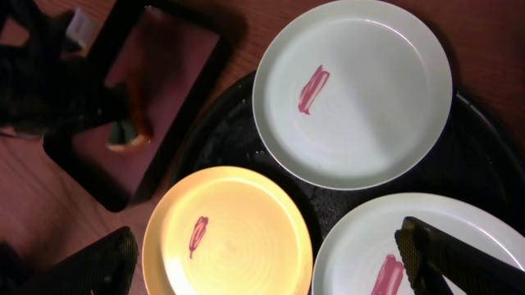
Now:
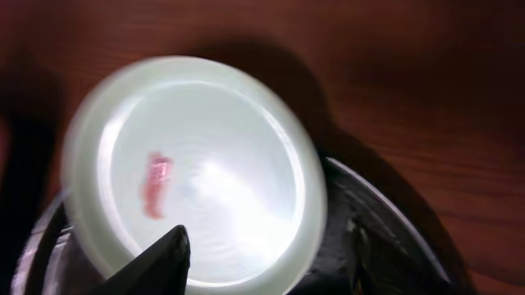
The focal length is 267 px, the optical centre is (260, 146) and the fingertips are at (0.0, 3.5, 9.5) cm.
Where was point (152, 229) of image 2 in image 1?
[297, 125]
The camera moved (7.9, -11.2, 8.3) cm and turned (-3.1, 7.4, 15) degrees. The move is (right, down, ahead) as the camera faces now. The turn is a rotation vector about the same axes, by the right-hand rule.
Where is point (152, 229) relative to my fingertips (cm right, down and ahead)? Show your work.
Same point in image 1: (297, 125)
Lens distortion: small
Corrected for the turn = (297, 125) rotated by (3.1, -7.4, -15) degrees = (254, 106)
Shift in y = 106 - 229 = -123 px
Pixels from centre = 106 - 146 = -40 px
Depth = (focal length * move down - pixels from centre * move ahead) / shift = (267 * (-11.2) - (-40) * 8.3) / (-123) = (-2990.4 - (-332)) / (-123) = -2658.4 / (-123) = 21.6 cm
Right of the camera = (x - centre x) * depth / focal length = (152 - 260) * 21.6 / 267 = -8.7 cm
Down from the camera = (y - centre y) * depth / focal length = (229 - 146) * 21.6 / 267 = 6.7 cm
From the fingertips = (right, down, depth) - fingertips = (-8.7, 6.7, 21.6) - (0.0, 3.5, 9.5) = (-8.7, 3.2, 12.1) cm
Between the fingers? no
